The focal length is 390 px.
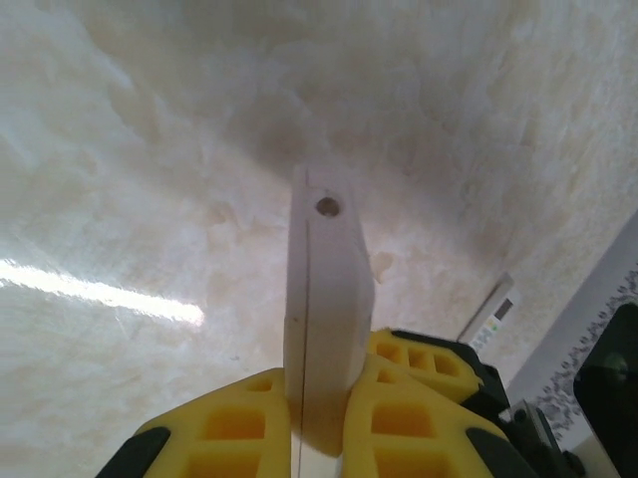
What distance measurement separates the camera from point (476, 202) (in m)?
0.361

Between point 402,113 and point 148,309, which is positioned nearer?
point 148,309

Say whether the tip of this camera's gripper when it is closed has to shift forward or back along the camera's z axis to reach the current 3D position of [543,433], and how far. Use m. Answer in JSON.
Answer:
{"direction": "forward", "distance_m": 0.060}

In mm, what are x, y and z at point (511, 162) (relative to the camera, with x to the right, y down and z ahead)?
(187, -75, 365)

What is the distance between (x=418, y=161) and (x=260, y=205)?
130 mm

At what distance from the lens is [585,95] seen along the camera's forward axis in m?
0.390

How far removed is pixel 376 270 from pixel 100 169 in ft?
0.703

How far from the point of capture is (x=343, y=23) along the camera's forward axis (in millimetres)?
202

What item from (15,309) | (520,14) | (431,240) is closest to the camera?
(15,309)

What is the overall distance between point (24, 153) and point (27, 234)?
0.034 meters

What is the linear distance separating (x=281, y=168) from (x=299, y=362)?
16.3cm

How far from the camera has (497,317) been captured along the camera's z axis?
1.685 ft

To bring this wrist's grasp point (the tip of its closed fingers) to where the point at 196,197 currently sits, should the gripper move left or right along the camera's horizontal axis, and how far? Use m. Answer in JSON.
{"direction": "left", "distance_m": 0.059}

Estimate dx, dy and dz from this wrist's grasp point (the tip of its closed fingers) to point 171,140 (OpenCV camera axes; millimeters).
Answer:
(-65, -81, 85)

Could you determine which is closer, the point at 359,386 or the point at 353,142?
the point at 359,386

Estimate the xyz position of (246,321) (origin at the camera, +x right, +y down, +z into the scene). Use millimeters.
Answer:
(-43, 52, 259)

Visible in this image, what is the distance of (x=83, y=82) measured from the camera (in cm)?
14.9

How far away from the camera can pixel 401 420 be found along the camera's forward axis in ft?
0.235

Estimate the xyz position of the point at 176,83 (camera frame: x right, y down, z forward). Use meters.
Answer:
(-0.059, -0.069, 0.169)

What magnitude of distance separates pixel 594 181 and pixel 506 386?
420 millimetres

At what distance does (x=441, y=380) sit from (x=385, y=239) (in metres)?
0.166

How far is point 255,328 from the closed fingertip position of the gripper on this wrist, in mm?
179

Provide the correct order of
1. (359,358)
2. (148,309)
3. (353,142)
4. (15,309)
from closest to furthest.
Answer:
(359,358) < (15,309) < (148,309) < (353,142)

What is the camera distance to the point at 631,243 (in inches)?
29.48

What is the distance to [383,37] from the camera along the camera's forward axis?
219 mm

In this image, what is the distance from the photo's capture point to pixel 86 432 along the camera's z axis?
22.5 centimetres

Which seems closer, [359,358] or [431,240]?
[359,358]
